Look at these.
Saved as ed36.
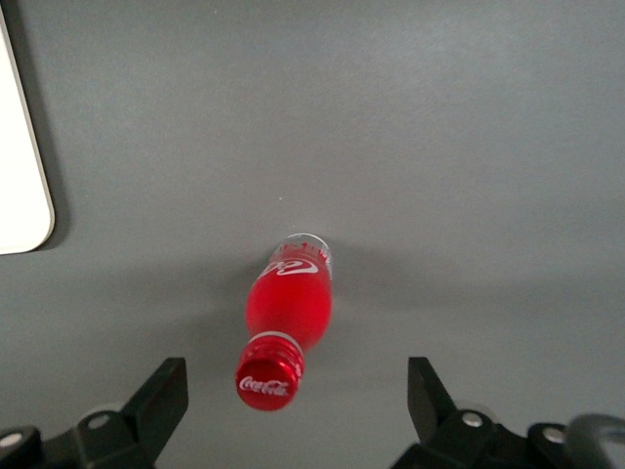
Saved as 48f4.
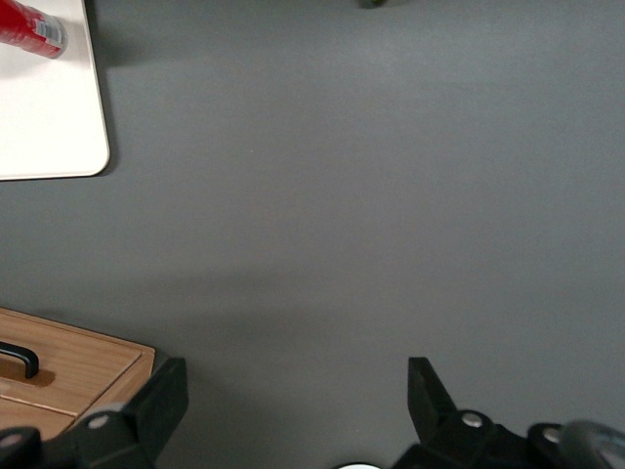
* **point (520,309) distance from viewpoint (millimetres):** 549
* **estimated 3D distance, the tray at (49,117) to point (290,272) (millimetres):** 386
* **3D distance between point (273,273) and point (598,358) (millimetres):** 505
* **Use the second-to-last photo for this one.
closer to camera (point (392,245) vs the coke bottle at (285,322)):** coke bottle at (285,322)
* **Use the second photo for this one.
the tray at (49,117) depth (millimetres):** 499
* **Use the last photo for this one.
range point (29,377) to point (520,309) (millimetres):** 648
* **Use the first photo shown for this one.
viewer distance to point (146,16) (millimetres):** 282
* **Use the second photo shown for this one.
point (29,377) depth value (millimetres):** 439
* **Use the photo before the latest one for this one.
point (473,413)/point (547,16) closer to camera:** point (473,413)
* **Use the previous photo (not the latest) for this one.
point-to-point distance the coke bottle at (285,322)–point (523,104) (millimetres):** 254
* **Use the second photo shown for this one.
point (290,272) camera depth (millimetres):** 543
